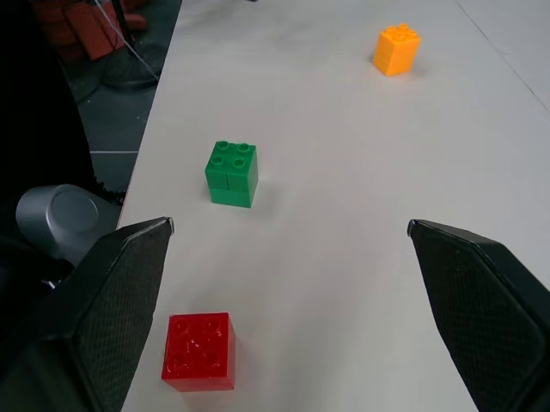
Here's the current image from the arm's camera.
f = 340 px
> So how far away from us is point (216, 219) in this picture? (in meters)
About 0.256 meters
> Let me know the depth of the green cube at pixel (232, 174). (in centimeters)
About 23.5 centimeters
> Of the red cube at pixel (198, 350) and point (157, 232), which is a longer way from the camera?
The red cube at pixel (198, 350)
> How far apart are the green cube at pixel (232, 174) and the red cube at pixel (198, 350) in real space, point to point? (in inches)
About 4.6 inches
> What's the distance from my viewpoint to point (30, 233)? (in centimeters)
About 36.9 centimeters
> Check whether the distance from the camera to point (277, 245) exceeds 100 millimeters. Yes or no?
Yes
